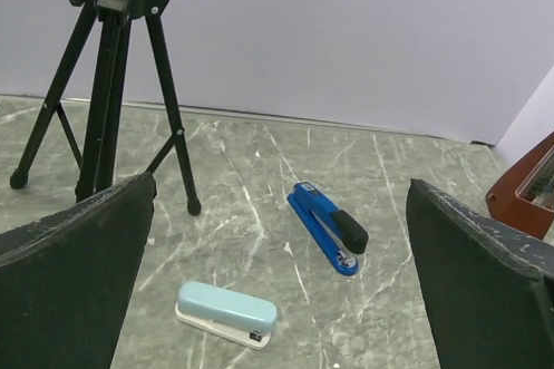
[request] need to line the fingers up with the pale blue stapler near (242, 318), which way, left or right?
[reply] Left
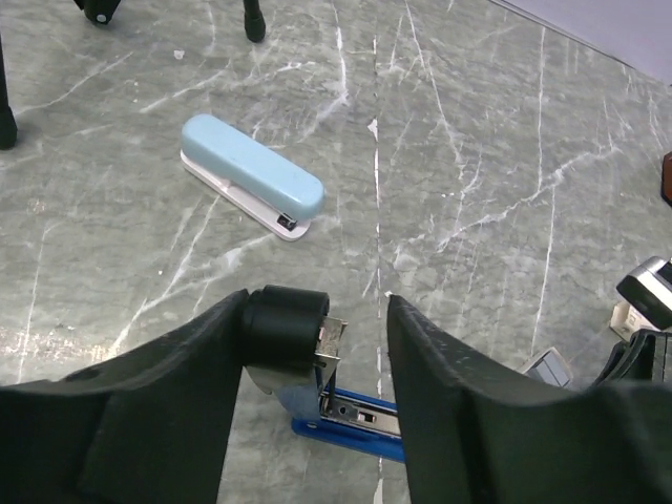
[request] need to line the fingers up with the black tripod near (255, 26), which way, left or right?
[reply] Left
